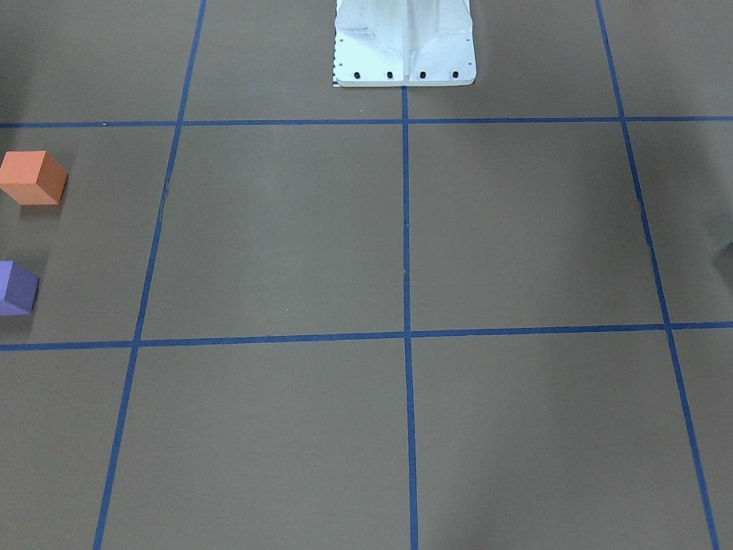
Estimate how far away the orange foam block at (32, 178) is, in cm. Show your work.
Physical size ~ 8.5 cm
Edges: (32, 151), (32, 204)
Size in pixels = 204 - 151 = 53 px
Focal length ~ 550 px
Depth = focal length * physical size / size in pixels = 550 * 8.5 / 53 = 88.2 cm
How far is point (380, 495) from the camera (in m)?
0.74
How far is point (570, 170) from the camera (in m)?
0.97
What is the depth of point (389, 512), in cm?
73.1
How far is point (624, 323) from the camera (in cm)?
85.5
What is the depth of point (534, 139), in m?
0.99
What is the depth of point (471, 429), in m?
0.78
